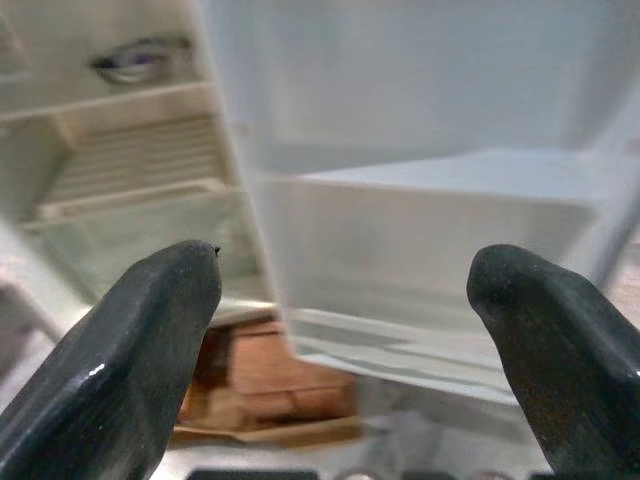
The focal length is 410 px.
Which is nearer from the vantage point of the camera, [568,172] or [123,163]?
[568,172]

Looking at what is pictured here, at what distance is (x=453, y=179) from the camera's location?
1.255ft

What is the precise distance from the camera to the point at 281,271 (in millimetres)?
509

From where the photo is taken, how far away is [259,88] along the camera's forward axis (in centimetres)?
35.5

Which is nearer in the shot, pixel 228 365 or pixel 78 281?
pixel 78 281

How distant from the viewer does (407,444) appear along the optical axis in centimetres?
81.5

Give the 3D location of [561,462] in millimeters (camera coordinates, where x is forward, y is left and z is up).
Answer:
(70, -42, -39)

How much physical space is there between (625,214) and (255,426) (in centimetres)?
72.7

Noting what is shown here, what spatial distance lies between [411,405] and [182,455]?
483 mm

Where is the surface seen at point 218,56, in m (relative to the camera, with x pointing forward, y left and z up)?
(0.332, 0.083, 0.150)

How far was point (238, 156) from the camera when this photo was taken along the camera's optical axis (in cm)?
39.3

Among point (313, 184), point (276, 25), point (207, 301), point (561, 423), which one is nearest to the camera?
point (561, 423)

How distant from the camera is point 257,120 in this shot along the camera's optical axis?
1.231ft

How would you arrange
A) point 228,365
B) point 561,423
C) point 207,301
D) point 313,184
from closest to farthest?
point 561,423, point 207,301, point 313,184, point 228,365

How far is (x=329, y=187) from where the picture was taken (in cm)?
41.4

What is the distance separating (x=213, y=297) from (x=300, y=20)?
28.2cm

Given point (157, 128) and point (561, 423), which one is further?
point (157, 128)

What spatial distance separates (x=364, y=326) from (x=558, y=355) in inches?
19.25

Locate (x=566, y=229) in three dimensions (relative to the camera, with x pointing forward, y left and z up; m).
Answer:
(0.383, -0.234, 0.010)

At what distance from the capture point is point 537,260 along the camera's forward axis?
0.082m

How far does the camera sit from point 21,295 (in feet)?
2.030

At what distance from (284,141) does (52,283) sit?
54.0 cm

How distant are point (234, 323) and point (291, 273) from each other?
337mm
